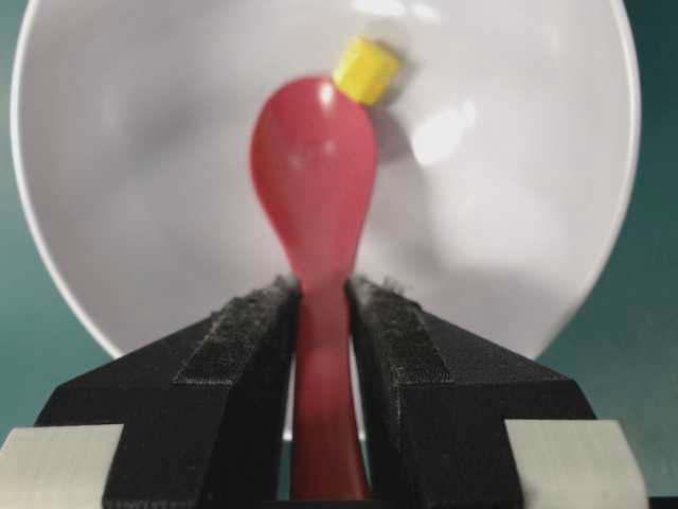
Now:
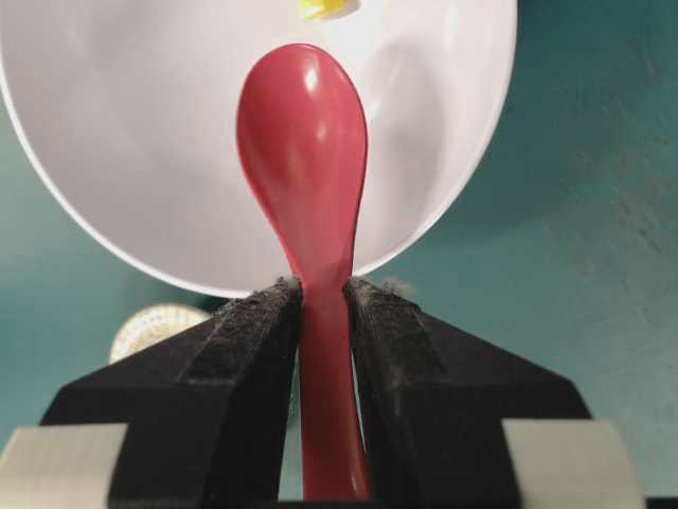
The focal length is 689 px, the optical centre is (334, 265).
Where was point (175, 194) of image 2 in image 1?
[189, 294]
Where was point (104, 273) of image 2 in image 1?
[75, 359]
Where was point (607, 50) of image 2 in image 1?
[674, 212]
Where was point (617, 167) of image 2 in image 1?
[667, 334]
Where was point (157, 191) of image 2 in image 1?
[170, 287]
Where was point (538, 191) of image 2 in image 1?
[580, 347]
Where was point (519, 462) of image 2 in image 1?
on the gripper
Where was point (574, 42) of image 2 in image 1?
[640, 198]
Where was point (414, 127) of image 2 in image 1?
[469, 262]
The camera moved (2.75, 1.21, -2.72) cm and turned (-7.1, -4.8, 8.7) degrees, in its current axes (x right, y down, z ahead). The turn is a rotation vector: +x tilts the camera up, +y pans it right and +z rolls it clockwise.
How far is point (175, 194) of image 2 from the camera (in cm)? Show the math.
In image 1: (189, 294)
Lens distortion: small
Without the rotation = (189, 294) rotated by (7.1, 4.8, -8.7) degrees = (248, 226)
Disparity in x = 248 - 175 = 73 px
Pixels from centre = 248 - 334 = -86 px
Depth = (focal length * move right - pixels from centre * move ahead) / disparity = (689 * 2.75 - (-86) * (-2.72)) / 73 = (1894.75 - 233.92) / 73 = 1660.83 / 73 = 22.8 cm
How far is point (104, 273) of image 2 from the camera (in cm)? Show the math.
In image 1: (75, 359)
Lens distortion: small
Without the rotation = (75, 359) rotated by (7.1, 4.8, -8.7) degrees = (152, 304)
Disparity in x = 152 - 104 = 48 px
Pixels from centre = 152 - 334 = -182 px
Depth = (focal length * move right - pixels from centre * move ahead) / disparity = (689 * 2.75 - (-182) * (-2.72)) / 48 = (1894.75 - 495.04) / 48 = 1399.71 / 48 = 29.2 cm
